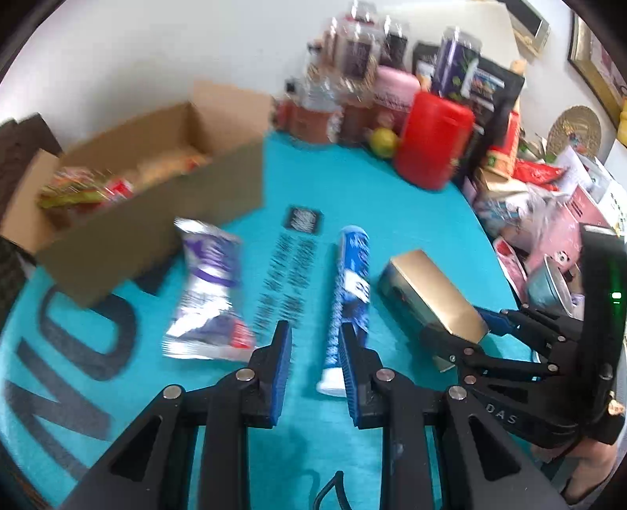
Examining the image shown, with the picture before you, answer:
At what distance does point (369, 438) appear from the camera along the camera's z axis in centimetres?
12.9

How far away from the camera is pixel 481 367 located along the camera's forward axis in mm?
103

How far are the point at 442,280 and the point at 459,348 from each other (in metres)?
0.06

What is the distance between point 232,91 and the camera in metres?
0.22

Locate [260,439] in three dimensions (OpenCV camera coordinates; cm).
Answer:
(-3.5, 12.0, 12.2)

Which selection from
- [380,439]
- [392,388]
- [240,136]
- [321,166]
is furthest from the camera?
[321,166]

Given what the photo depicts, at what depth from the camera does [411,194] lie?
0.34 metres

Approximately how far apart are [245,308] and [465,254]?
262 mm

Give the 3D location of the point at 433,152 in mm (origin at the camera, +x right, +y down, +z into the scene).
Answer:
(176, -153, 303)

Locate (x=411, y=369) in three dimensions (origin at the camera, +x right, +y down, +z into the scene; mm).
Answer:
(78, 90, 167)

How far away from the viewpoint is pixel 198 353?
0.12 m

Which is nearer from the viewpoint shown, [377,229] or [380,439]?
[380,439]

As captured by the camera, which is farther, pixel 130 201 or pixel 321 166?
pixel 321 166

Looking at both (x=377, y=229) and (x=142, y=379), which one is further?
(x=377, y=229)

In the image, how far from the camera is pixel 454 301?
0.532 ft

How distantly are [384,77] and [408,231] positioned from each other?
0.934 feet

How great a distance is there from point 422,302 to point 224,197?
0.623 feet

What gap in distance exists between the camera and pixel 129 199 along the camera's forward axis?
0.435 feet

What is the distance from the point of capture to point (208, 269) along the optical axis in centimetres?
15.4

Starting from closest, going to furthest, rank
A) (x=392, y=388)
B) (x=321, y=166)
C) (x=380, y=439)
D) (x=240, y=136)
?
(x=392, y=388), (x=380, y=439), (x=240, y=136), (x=321, y=166)

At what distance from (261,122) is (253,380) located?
216 millimetres

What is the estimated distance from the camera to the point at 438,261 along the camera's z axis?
250 mm
